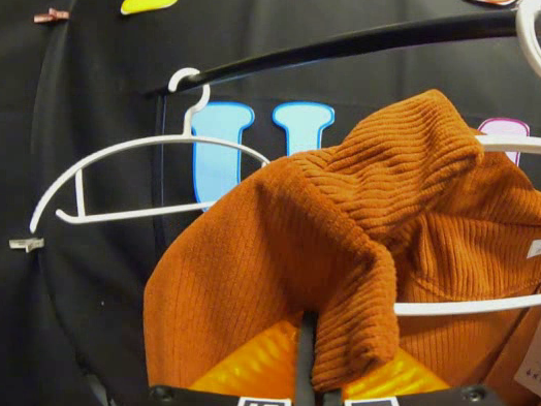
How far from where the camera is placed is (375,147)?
0.116 m

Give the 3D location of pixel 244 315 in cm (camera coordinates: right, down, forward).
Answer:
(-1.3, 5.5, 13.5)

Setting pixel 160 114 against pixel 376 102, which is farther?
pixel 376 102

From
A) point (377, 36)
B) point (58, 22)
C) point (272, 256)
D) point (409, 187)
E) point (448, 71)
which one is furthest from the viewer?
point (58, 22)

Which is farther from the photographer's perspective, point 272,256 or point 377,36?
point 377,36

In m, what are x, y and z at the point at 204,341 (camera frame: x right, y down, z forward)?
(-0.032, 0.073, 0.140)

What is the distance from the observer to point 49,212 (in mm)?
777

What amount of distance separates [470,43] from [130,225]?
0.943 metres

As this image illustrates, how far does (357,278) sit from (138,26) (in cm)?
87.7

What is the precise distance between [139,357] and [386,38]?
3.508 ft

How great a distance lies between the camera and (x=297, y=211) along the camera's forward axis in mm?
118

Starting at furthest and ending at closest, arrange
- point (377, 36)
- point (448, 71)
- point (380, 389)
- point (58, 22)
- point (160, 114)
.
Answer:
1. point (58, 22)
2. point (448, 71)
3. point (160, 114)
4. point (377, 36)
5. point (380, 389)

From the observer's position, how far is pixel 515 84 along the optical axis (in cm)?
53.5

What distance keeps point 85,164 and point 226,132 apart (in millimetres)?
415

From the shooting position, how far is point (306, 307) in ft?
0.429

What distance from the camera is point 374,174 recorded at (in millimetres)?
112

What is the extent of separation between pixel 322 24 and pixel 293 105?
22.8cm

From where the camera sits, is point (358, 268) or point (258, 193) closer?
point (358, 268)

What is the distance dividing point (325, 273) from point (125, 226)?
756mm

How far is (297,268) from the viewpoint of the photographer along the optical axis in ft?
0.413

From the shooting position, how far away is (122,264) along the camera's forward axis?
31.07 inches

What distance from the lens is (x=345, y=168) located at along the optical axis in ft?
0.394

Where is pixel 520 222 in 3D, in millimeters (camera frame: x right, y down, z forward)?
(129, 17, 137)
